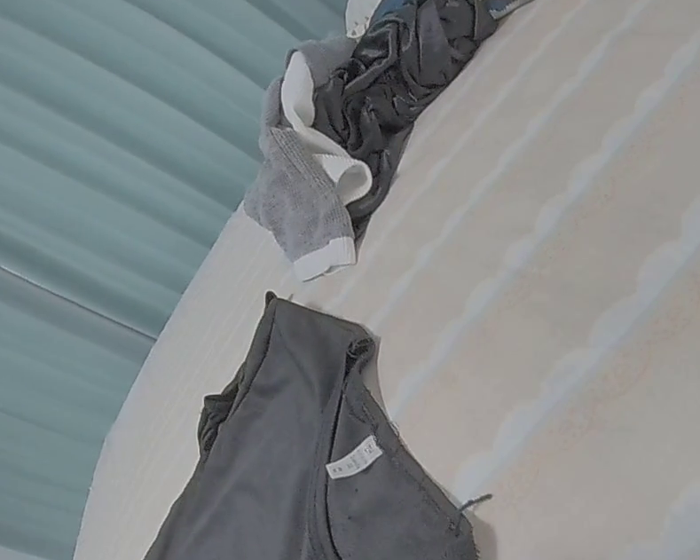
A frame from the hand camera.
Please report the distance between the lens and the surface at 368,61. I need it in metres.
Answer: ~0.485 metres
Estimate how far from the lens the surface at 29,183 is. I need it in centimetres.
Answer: ~153.5 centimetres
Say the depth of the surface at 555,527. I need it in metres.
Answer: ~0.130 metres
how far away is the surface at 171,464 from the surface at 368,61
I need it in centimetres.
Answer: ~54.1 centimetres
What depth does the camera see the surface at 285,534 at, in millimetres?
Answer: ~254 millimetres
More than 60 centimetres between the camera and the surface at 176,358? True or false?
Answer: True
